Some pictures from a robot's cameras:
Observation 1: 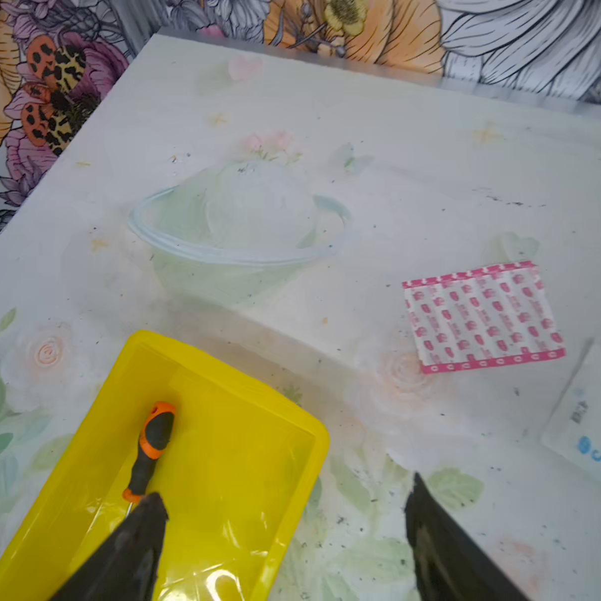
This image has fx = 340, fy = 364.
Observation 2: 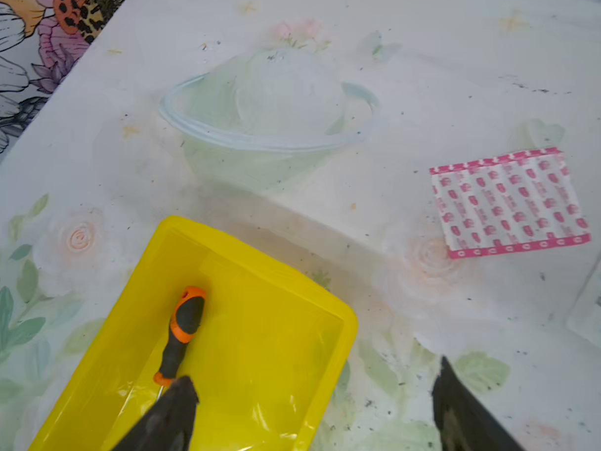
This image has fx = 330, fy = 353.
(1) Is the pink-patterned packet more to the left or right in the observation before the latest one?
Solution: right
